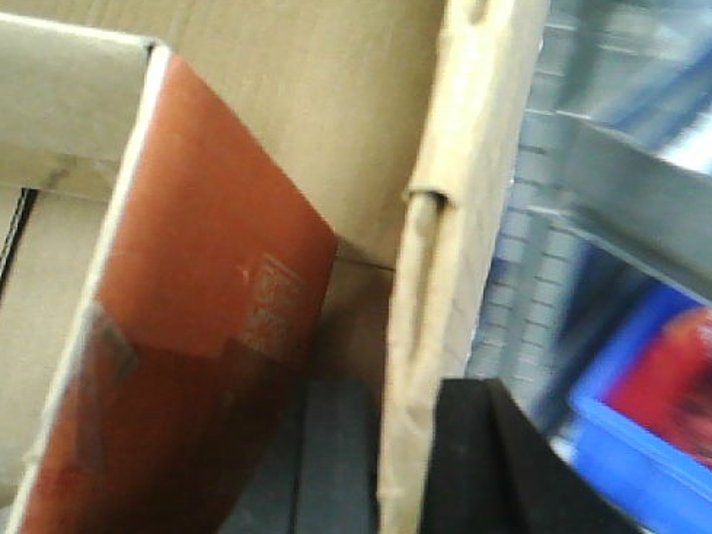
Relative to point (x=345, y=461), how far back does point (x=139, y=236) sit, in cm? 4.5 centimetres behind.
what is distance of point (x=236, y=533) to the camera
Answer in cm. I'd estimate 8.1 centimetres.
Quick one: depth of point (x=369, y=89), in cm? 30.5 centimetres, roughly.
